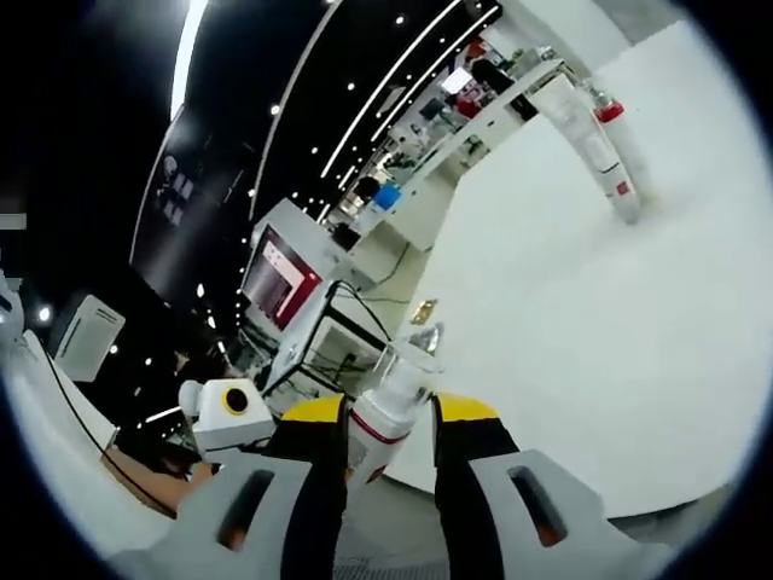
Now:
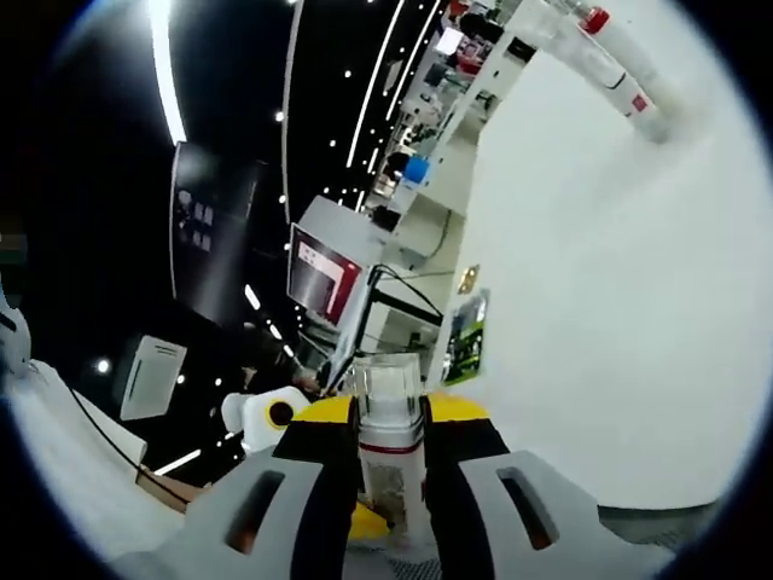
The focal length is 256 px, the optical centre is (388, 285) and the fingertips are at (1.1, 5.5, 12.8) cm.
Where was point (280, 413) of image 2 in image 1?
[236, 400]
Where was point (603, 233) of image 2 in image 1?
[563, 290]
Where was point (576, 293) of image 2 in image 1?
[530, 336]
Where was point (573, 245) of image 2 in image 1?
[533, 296]
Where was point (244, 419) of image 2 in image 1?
[201, 404]
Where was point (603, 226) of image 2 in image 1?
[565, 284]
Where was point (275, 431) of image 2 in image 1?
[233, 417]
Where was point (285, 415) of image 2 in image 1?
[240, 401]
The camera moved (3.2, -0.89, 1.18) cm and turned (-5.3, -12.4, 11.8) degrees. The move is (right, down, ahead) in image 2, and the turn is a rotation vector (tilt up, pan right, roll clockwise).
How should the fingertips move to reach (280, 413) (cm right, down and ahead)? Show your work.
Same point in image 1: (236, 400)
Lens distortion: too large to triangulate
Depth ≈ 18.5 cm
Right of the camera ≈ -9.2 cm
Down from the camera ≈ 11.0 cm
From the fingertips = (right, down, depth) − fingertips = (-9.2, 11.0, 18.5) − (1.1, 5.5, 12.8) = (-10.3, 5.5, 5.7) cm
Between the fingers? no
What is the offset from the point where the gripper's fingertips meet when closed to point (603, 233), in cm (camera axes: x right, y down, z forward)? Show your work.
Same point in image 1: (563, 290)
Lens distortion: too large to triangulate
Depth ≈ 20.0 cm
Right of the camera ≈ 23.3 cm
Down from the camera ≈ -5.5 cm
From the fingertips = (right, down, depth) − fingertips = (23.3, -5.5, 20.0) − (1.1, 5.5, 12.8) = (22.2, -11.0, 7.2) cm
Between the fingers? no
